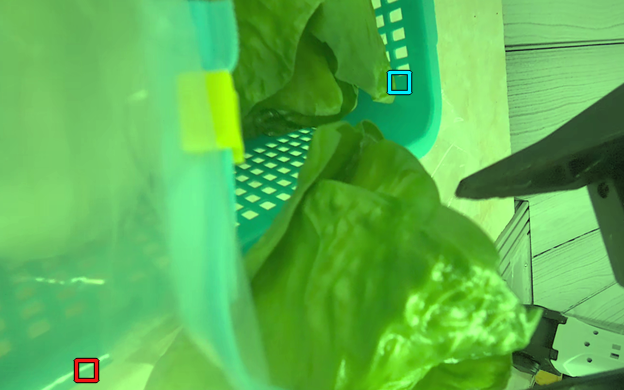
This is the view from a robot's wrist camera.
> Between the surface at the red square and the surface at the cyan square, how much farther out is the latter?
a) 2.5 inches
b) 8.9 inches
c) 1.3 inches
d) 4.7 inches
d
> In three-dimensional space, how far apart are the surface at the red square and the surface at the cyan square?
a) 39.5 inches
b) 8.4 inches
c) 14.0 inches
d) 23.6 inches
b
